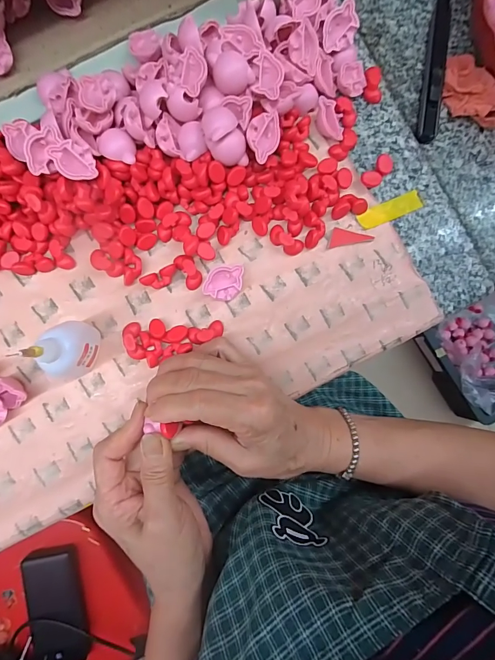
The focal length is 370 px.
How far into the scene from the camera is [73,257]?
0.32 meters

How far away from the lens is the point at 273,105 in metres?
0.30

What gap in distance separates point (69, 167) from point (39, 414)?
202mm

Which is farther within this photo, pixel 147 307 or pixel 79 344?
pixel 147 307

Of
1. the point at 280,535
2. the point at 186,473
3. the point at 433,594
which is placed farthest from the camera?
the point at 186,473

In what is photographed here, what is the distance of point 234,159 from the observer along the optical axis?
0.30 metres

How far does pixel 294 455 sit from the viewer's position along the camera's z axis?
0.27m

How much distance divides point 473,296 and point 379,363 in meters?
0.82

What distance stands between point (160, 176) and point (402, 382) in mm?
1002

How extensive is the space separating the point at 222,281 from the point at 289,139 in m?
0.14

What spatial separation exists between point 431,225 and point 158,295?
0.832 feet

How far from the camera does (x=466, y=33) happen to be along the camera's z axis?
0.37 metres

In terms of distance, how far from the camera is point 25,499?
307 mm

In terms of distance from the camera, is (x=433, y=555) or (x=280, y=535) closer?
(x=433, y=555)

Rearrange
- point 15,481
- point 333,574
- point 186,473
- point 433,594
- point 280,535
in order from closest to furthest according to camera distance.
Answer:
point 433,594, point 333,574, point 280,535, point 15,481, point 186,473

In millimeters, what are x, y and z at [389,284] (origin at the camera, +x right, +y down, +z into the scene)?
(125, -40, 333)

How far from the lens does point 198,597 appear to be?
264 millimetres

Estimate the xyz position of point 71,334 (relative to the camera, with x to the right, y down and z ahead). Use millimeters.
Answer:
(-130, 3, 270)

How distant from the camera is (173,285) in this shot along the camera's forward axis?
12.67 inches

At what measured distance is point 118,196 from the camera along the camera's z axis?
0.29 m

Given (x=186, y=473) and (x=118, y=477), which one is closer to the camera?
(x=118, y=477)

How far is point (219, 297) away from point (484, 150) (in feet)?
0.94

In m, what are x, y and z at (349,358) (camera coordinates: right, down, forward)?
(0.089, 0.025, 0.331)
